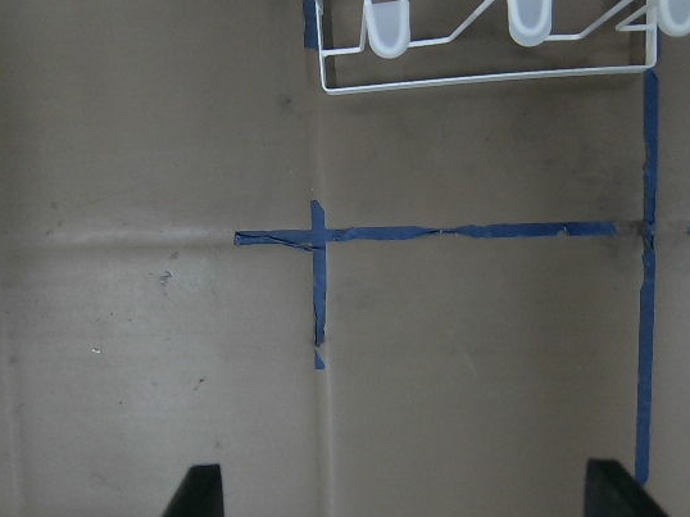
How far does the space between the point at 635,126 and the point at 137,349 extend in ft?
1.32

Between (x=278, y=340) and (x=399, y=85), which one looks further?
(x=278, y=340)

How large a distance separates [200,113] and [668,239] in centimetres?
35.2

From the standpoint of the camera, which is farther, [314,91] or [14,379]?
[14,379]

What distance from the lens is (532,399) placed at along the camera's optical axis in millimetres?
444

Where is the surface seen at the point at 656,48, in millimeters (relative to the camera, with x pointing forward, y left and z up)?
(408, -215, 145)

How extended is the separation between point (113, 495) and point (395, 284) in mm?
283

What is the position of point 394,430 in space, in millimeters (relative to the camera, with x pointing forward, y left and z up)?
(455, -38, -131)

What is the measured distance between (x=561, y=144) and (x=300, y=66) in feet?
0.64

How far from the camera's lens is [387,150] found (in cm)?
43.4

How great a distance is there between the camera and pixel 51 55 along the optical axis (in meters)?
0.45

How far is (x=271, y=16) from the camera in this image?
1.415 feet

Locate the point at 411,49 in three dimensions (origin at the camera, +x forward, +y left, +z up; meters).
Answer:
(0.425, -0.047, 0.149)

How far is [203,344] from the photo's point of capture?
0.46m

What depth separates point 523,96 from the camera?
0.42m

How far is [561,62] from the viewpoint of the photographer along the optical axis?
1.369 feet

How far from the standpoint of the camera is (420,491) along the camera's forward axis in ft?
1.50

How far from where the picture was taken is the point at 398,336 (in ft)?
1.47

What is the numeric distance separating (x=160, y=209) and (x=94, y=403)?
163 millimetres

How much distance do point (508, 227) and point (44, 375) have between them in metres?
0.38

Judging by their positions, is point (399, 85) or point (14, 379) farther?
point (14, 379)
